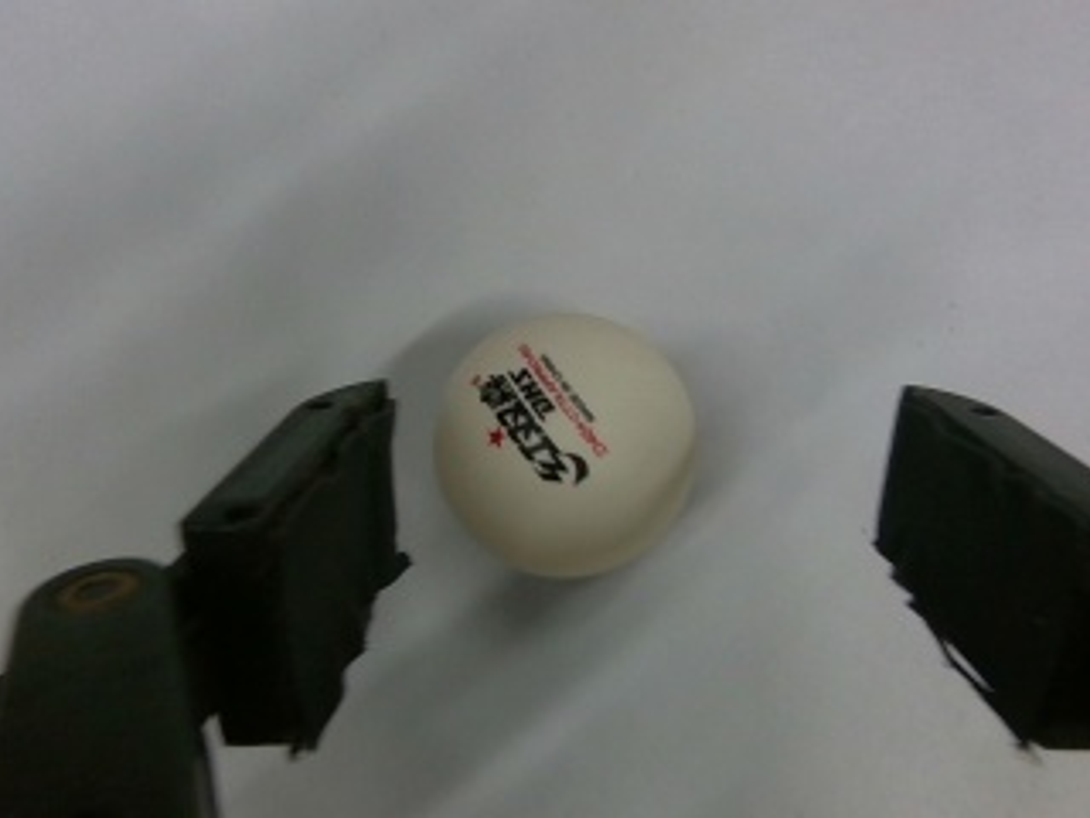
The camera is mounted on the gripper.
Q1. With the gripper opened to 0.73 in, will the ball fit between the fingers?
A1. no

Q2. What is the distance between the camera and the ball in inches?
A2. 3.7 in

